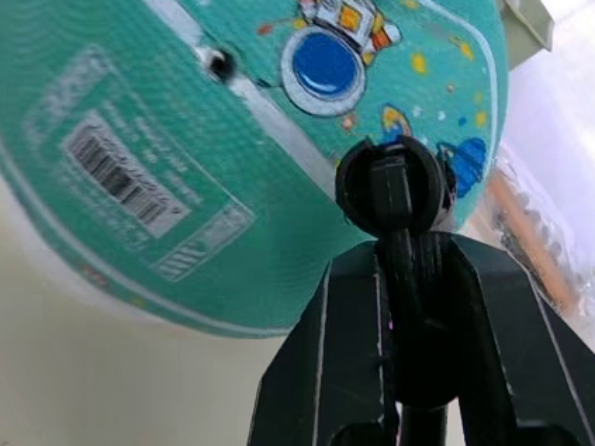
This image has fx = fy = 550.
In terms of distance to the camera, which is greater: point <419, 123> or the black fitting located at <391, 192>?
point <419, 123>

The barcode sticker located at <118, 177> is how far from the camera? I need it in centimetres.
about 13.1 cm

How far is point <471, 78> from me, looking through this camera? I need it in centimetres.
about 15.0 cm

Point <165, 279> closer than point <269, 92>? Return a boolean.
false

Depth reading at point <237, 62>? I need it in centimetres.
about 12.1 cm

